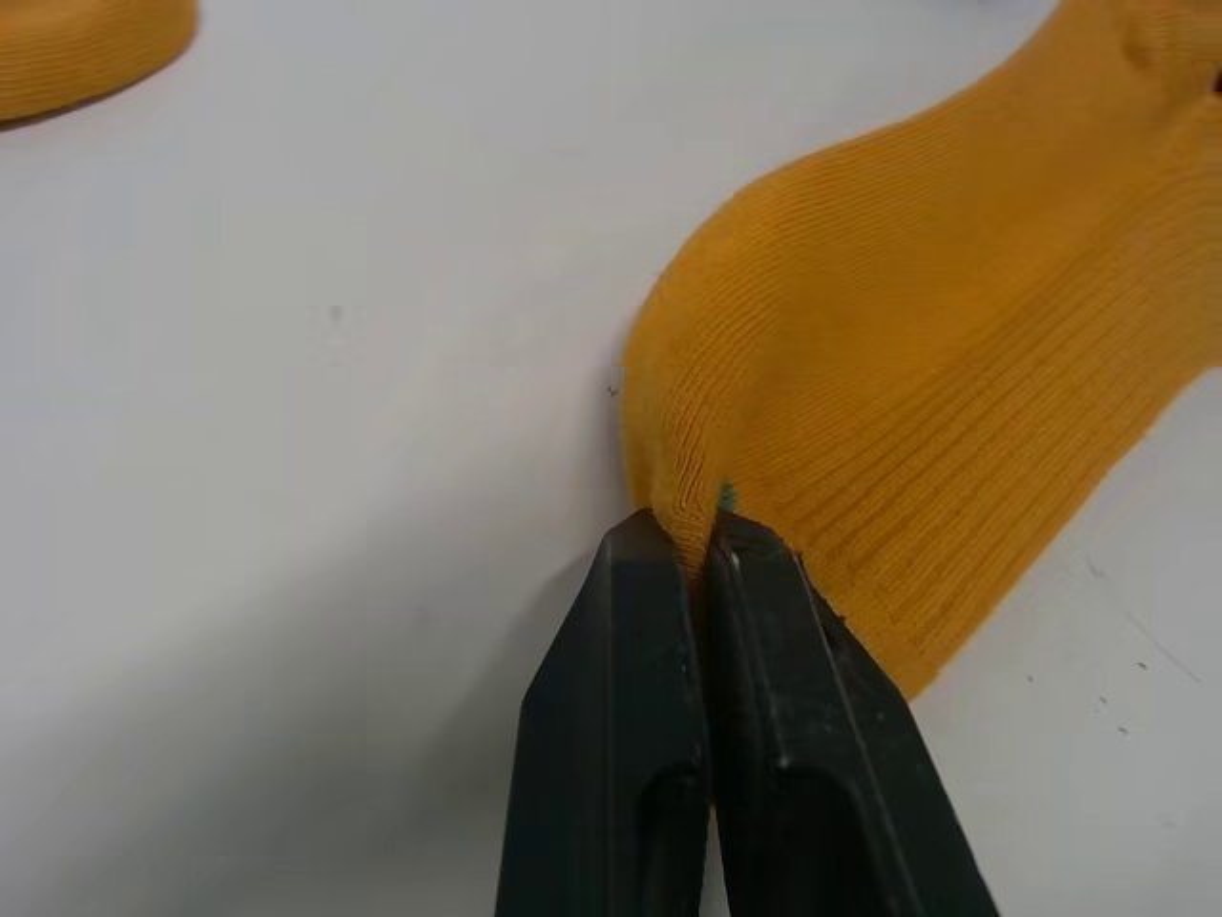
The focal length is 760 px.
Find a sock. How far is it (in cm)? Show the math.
Position in the image: (909, 344)
Endpoints: (812, 156), (1128, 447)
Span in pixels = √((1128 − 812)² + (447 − 156)²) = 430 px
True span ≈ 7.4 cm
Depth = focal length × true span / span in pixels = 760 × 7.4 / 430 = 13.1 cm
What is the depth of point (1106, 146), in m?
0.16
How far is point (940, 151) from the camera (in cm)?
14.4
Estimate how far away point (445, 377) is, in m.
0.12
